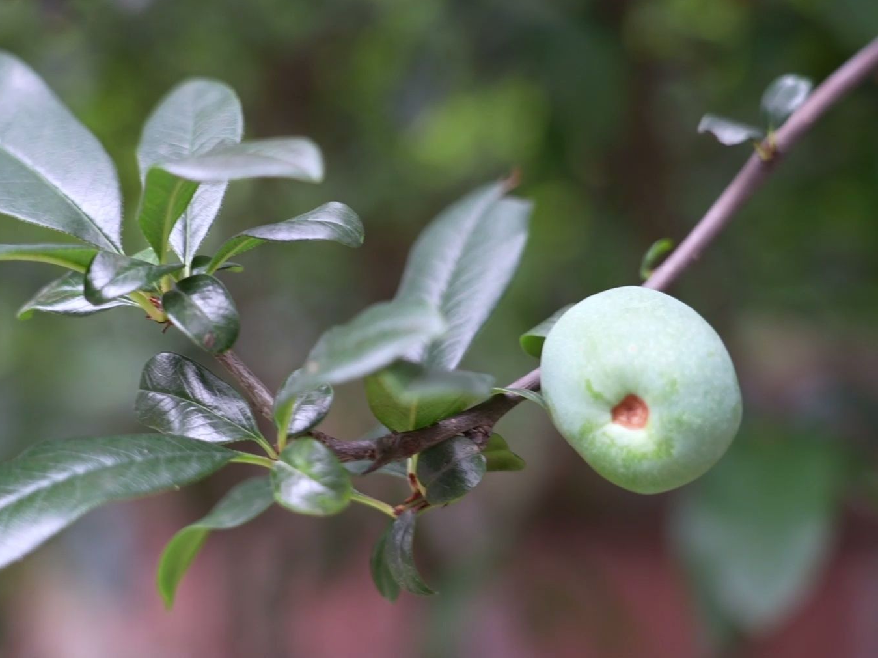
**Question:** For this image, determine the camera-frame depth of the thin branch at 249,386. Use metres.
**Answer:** 0.28 m

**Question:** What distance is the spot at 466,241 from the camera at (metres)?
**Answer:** 0.34 m

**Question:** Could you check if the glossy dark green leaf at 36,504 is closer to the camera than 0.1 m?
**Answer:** nope

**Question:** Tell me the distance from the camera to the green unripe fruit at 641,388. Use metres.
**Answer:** 0.25 m

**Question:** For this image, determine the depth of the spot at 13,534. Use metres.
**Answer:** 0.24 m

